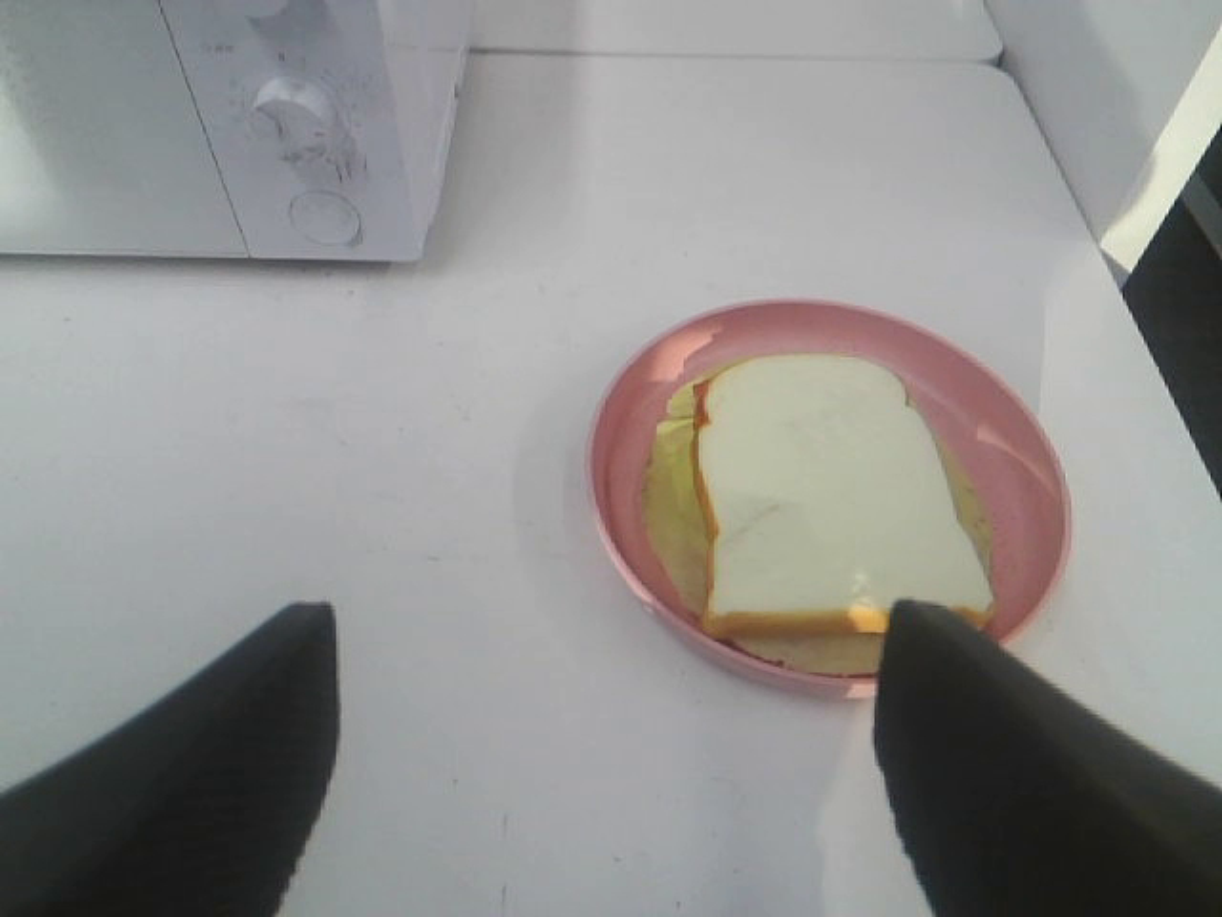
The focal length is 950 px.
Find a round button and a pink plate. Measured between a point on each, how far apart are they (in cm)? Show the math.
Round button: pixel (325, 218), depth ≈ 49.7 cm
Pink plate: pixel (1003, 449), depth ≈ 44.9 cm
Offset across the image ≈ 35.2 cm
Depth offset = 49.7 − 44.9 = 4.8 cm
Straight-line distance = √(offset across the image² + depth offset²) = √(35.2² + 4.8²) = 35.5 cm
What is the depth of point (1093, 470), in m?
0.460
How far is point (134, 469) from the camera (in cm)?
45.0
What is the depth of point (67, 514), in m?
0.433
